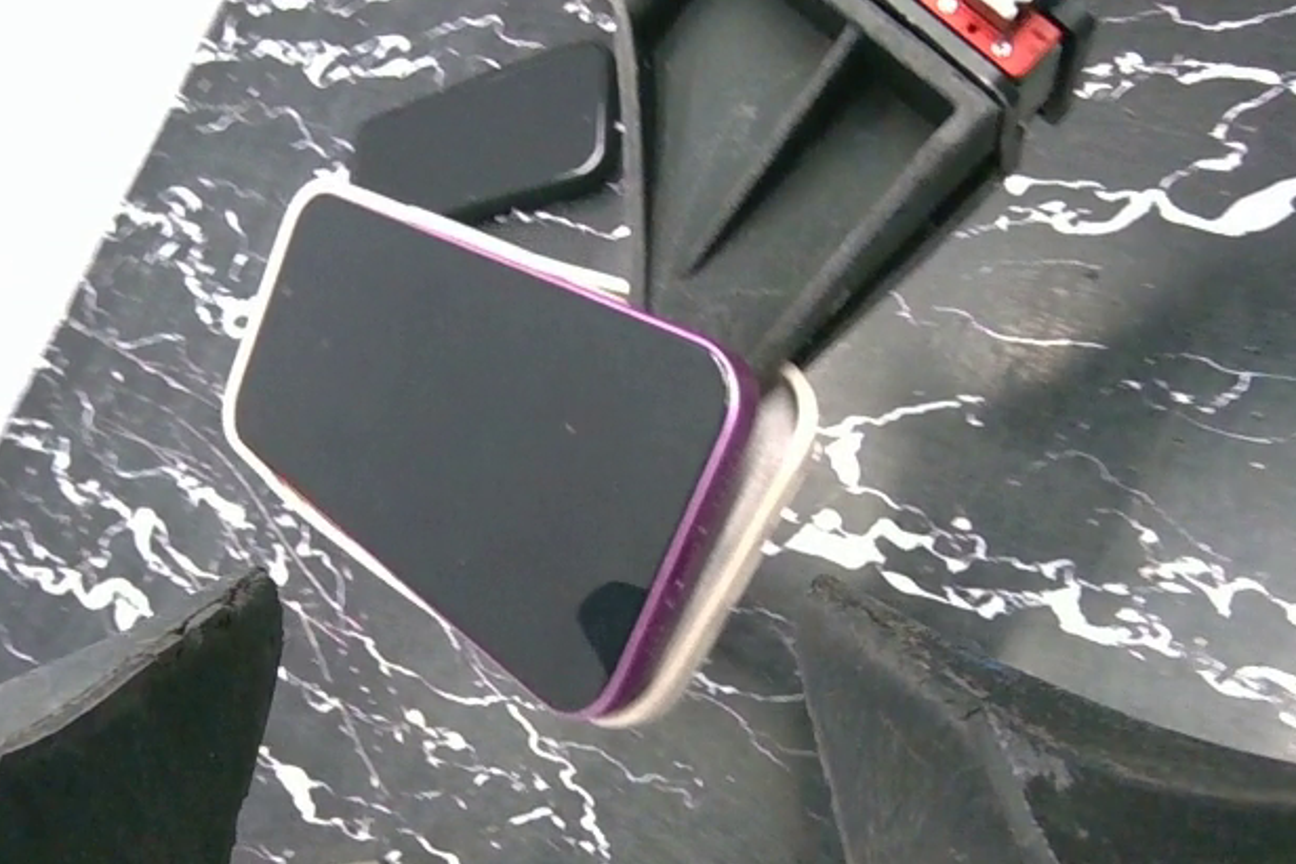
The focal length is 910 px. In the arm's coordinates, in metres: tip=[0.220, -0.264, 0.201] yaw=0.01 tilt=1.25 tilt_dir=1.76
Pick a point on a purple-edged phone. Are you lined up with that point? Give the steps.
Purple-edged phone: at (484, 419)
Going straight down, the gripper lands at: (571, 603)
Gap right in the picture ≈ -0.019 m
Gap up in the picture ≈ 0.038 m
Picture right, in the arm's axes = (cos(yaw), sin(yaw)) = (cos(0.01), sin(0.01)) = (1.000, 0.010)
Picture up, in the arm's axes = (-sin(yaw), cos(yaw)) = (-0.010, 1.000)
Move = gap right · picture right + gap up · picture up = -0.019 · (1.000, 0.010) + 0.038 · (-0.010, 1.000) = (-0.019, 0.038) m
Goal = tip + move = (0.220, -0.264) + (-0.019, 0.038) = (0.201, -0.226) m
Distance to move = √((-0.019)² + 0.038²) = 0.042 m
Lined up (within 0.02 m)? 0.042 ≥ 0.02, so no
